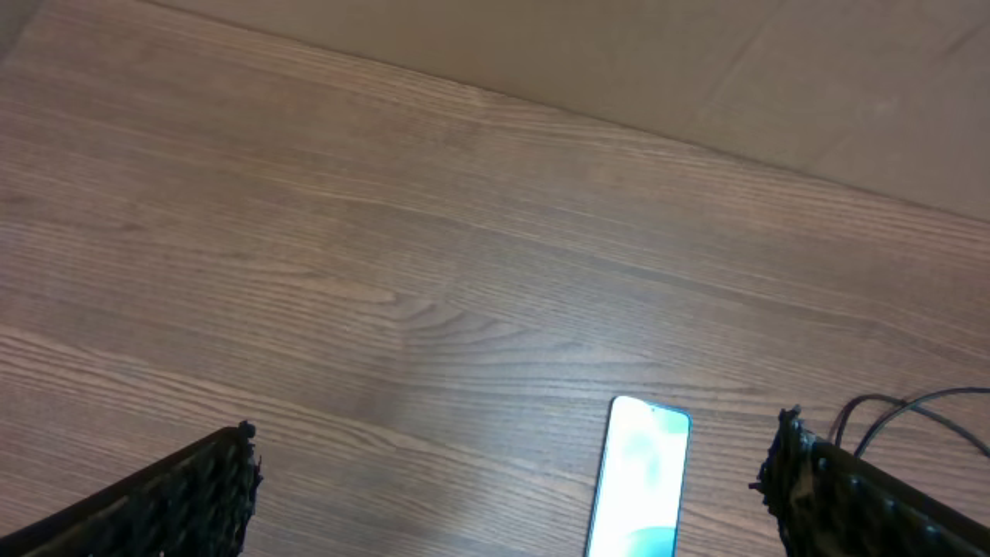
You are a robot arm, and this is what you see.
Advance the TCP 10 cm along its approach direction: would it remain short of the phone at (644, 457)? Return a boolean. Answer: True
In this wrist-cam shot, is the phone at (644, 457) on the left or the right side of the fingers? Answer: Right, as far as I can tell.
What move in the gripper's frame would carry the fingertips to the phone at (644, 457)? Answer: The gripper should go 13.5 cm to the right, 27.4 cm down and 26.8 cm forward.
